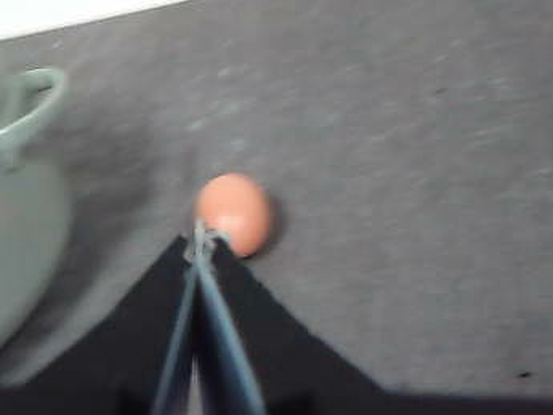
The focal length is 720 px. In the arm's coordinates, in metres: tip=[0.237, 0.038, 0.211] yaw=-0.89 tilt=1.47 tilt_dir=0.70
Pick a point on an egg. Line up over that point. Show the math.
Egg: at (236, 212)
Spot straight below the gripper: below the picture
Offset right in the picture ≈ -0.018 m
Offset up in the picture ≈ 0.232 m
Picture right, in the arm's axes = (cos(yaw), sin(yaw)) = (cos(-0.89), sin(-0.89)) = (0.629, -0.777)
Picture up, in the arm's axes = (-sin(yaw), cos(yaw)) = (0.777, 0.629)
Move = offset right × picture right + offset up × picture up = -0.018 × (0.629, -0.777) + 0.232 × (0.777, 0.629) = (0.169, 0.160) m
Goal = tip + move = (0.237, 0.038) + (0.169, 0.160) = (0.406, 0.198) m
Distance to move = √(0.169² + 0.160²) = 0.233 m
Lined up before moving (within 0.02 m)? 0.233 ≥ 0.02, so no
